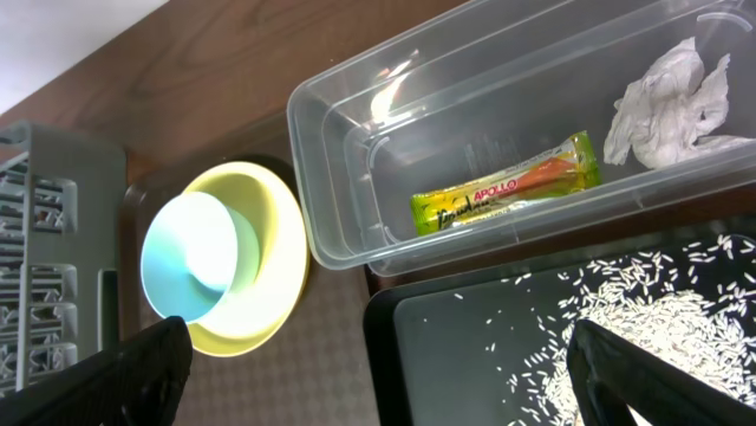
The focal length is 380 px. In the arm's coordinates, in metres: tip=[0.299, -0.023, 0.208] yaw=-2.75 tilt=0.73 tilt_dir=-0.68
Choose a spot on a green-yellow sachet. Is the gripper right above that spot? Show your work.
Green-yellow sachet: at (508, 194)
Going straight down, the gripper lands at: (486, 309)
Gap right in the picture ≈ 0.022 m
Gap up in the picture ≈ 0.084 m
Picture right, in the arm's axes = (cos(yaw), sin(yaw)) = (cos(-2.75), sin(-2.75)) = (-0.924, -0.382)
Picture up, in the arm's axes = (-sin(yaw), cos(yaw)) = (0.382, -0.924)
Move = gap right × picture right + gap up × picture up = 0.022 × (-0.924, -0.382) + 0.084 × (0.382, -0.924) = (0.012, -0.086) m
Goal = tip + move = (0.299, -0.023) + (0.012, -0.086) = (0.311, -0.109) m
Length of the move = √(0.012² + (-0.086)²) = 0.087 m
Lined up (within 0.02 m)? 0.087 ≥ 0.02, so no
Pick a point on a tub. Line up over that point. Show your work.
Tub: at (343, 154)
Going straight down, the gripper lands at: (486, 309)
Gap right in the picture ≈ -0.103 m
Gap up in the picture ≈ 0.123 m
Picture right, in the arm's axes = (cos(yaw), sin(yaw)) = (cos(-2.75), sin(-2.75)) = (-0.924, -0.382)
Picture up, in the arm's axes = (-sin(yaw), cos(yaw)) = (0.382, -0.924)
Move = gap right × picture right + gap up × picture up = -0.103 × (-0.924, -0.382) + 0.123 × (0.382, -0.924) = (0.142, -0.074) m
Goal = tip + move = (0.299, -0.023) + (0.142, -0.074) = (0.441, -0.097) m
Length of the move = √(0.142² + (-0.074)²) = 0.160 m
Already lined up (within 0.02 m)? 0.160 ≥ 0.02, so no
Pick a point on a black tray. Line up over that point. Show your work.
Black tray: at (474, 343)
Going straight down, the gripper lands at: (486, 309)
Gap right in the picture ≈ -0.010 m
Gap up in the picture ≈ -0.025 m
Picture right, in the arm's axes = (cos(yaw), sin(yaw)) = (cos(-2.75), sin(-2.75)) = (-0.924, -0.382)
Picture up, in the arm's axes = (-sin(yaw), cos(yaw)) = (0.382, -0.924)
Move = gap right × picture right + gap up × picture up = -0.010 × (-0.924, -0.382) + (-0.025) × (0.382, -0.924) = (0.000, 0.027) m
Goal = tip + move = (0.299, -0.023) + (0.000, 0.027) = (0.299, 0.004) m
Length of the move = √(0.000² + 0.027²) = 0.027 m
Already lined up (within 0.02 m)? 0.027 ≥ 0.02, so no
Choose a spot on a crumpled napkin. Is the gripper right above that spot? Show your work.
Crumpled napkin: at (673, 101)
Going straight down, the gripper lands at: (486, 309)
Gap right in the picture ≈ 0.127 m
Gap up in the picture ≈ 0.136 m
Picture right, in the arm's axes = (cos(yaw), sin(yaw)) = (cos(-2.75), sin(-2.75)) = (-0.924, -0.382)
Picture up, in the arm's axes = (-sin(yaw), cos(yaw)) = (0.382, -0.924)
Move = gap right × picture right + gap up × picture up = 0.127 × (-0.924, -0.382) + 0.136 × (0.382, -0.924) = (-0.065, -0.174) m
Goal = tip + move = (0.299, -0.023) + (-0.065, -0.174) = (0.234, -0.197) m
Length of the move = √((-0.065)² + (-0.174)²) = 0.186 m
Lined up (within 0.02 m)? 0.186 ≥ 0.02, so no
